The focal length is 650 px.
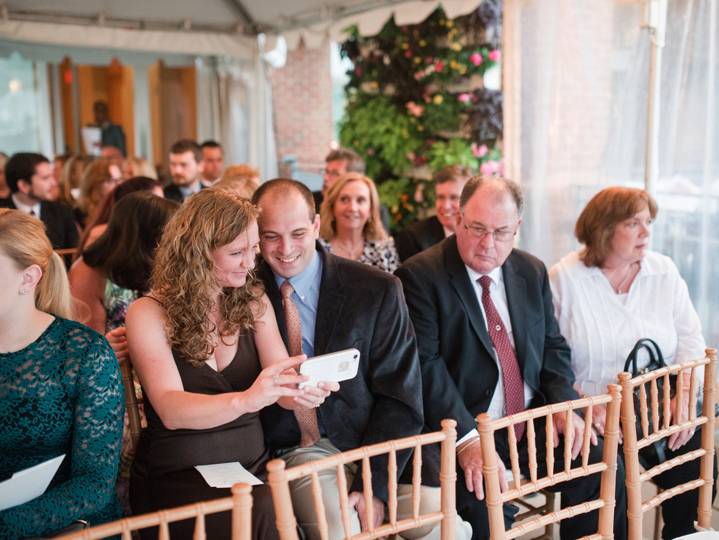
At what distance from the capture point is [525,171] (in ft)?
15.0

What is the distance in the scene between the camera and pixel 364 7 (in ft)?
18.8

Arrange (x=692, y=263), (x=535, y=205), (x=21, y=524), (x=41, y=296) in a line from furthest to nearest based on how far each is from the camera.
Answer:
(x=535, y=205) → (x=692, y=263) → (x=41, y=296) → (x=21, y=524)

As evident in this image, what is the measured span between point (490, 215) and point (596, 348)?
879 millimetres

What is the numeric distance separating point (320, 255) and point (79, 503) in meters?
1.11

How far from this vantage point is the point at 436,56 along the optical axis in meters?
5.95

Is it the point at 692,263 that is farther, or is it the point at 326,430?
the point at 692,263

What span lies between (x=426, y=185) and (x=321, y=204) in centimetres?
227

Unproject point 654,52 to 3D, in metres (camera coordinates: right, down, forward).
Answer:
(1.67, -1.23, 3.65)

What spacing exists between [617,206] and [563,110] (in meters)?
1.54

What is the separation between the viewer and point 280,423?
2265mm

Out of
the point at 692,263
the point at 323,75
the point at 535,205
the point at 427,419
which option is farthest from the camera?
the point at 323,75

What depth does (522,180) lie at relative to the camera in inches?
181

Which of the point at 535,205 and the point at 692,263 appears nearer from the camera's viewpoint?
the point at 692,263

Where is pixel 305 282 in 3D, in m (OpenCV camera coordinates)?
(-0.19, 0.04, 2.32)

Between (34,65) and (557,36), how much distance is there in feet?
34.4

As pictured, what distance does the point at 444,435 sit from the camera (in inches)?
59.7

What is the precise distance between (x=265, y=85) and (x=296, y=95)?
175 centimetres

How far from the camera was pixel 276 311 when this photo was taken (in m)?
2.28

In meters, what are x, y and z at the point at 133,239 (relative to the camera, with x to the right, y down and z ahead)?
(-0.97, -0.13, 2.80)

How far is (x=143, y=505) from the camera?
1998 mm

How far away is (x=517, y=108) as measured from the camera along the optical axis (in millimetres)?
4529

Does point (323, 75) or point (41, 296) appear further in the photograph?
point (323, 75)
